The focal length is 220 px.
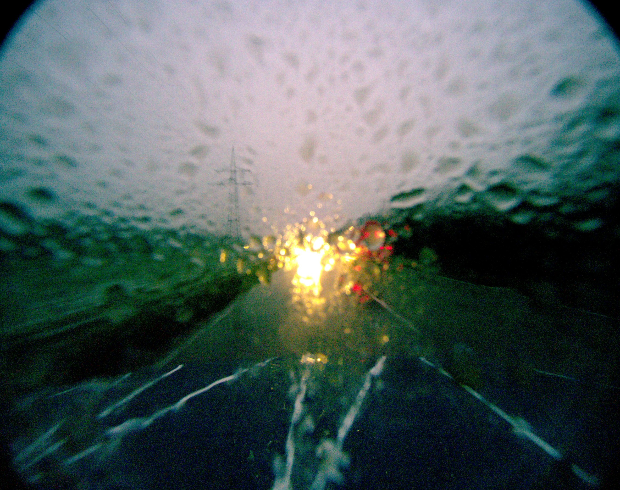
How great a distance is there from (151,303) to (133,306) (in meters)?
1.05

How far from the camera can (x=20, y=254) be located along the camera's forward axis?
214 feet

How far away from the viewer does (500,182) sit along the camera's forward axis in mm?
16436

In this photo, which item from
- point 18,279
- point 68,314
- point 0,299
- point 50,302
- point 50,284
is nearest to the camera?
point 68,314

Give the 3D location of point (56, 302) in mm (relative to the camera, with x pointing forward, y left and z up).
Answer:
(12941, 15125, -3290)

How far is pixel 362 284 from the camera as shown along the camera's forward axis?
924cm

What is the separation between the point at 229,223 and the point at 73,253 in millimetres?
64873

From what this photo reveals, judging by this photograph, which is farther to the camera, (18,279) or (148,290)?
(18,279)

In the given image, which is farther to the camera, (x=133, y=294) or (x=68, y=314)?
(x=133, y=294)

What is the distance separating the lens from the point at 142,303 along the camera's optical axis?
11730 millimetres

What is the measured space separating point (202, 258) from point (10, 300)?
43699 millimetres

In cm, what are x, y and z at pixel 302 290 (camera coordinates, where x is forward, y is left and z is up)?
(791, 30, -156)

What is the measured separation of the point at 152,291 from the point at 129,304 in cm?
470

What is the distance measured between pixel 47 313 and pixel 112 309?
3.48 metres

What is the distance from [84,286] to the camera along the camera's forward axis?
58.6 feet

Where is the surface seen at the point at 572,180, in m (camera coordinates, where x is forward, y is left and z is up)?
(11.99, -14.37, 3.69)

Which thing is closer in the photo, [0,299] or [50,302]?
[50,302]

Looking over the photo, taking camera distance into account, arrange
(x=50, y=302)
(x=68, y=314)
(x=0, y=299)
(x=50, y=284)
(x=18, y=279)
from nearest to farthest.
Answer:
1. (x=68, y=314)
2. (x=50, y=302)
3. (x=0, y=299)
4. (x=50, y=284)
5. (x=18, y=279)

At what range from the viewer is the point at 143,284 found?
61.1 feet

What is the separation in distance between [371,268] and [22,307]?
19020 millimetres

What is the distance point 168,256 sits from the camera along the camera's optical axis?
64687 millimetres

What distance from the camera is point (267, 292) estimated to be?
26.3ft

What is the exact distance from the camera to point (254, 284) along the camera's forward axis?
949 centimetres
